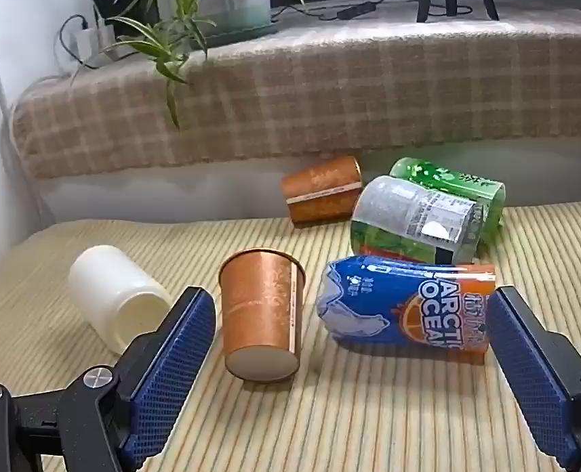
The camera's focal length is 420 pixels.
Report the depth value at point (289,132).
Close to 472 mm.
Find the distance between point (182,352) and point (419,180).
Approximately 339 mm.
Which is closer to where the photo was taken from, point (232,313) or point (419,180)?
Point (232,313), it seems.
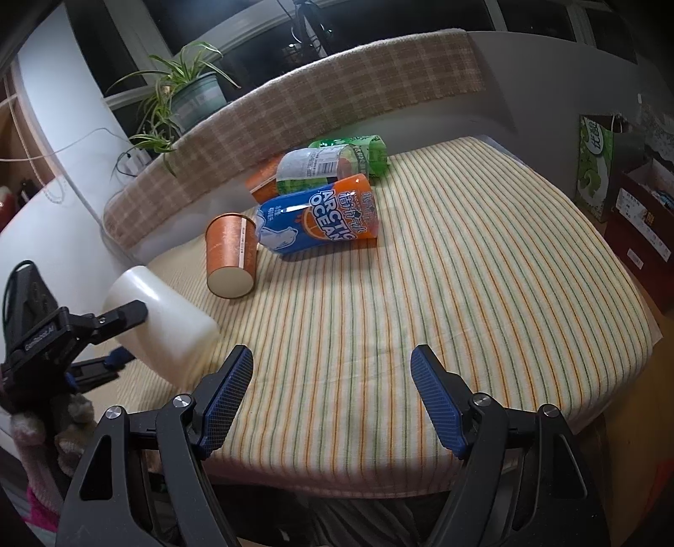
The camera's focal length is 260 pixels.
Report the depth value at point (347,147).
Close to 270 mm.
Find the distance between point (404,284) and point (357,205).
Approximately 79 mm.
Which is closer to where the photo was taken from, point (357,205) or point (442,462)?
Point (442,462), it seems.
